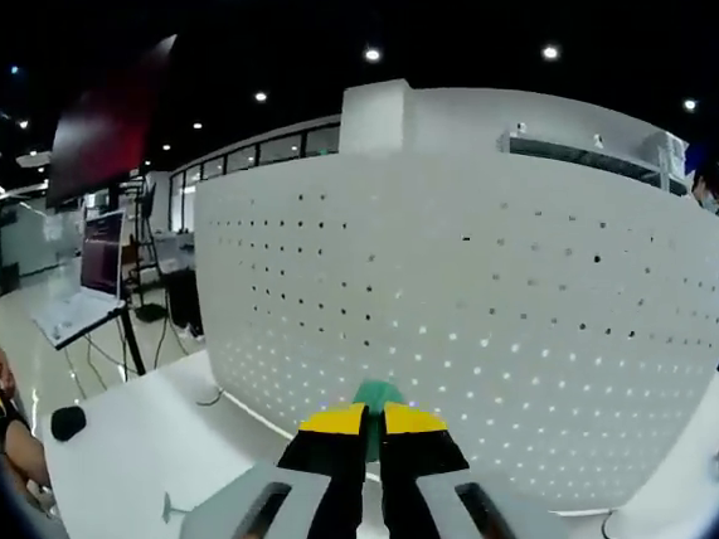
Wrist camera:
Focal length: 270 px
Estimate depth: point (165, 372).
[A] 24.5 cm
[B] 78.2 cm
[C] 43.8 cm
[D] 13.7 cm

C

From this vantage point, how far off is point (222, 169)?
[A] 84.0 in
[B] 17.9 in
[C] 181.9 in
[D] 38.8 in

C

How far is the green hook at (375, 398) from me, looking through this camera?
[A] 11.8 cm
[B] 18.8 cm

A

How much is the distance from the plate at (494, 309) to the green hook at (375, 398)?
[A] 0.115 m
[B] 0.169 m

A

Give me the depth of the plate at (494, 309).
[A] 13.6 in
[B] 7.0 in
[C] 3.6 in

B

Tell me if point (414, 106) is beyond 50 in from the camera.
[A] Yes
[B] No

A

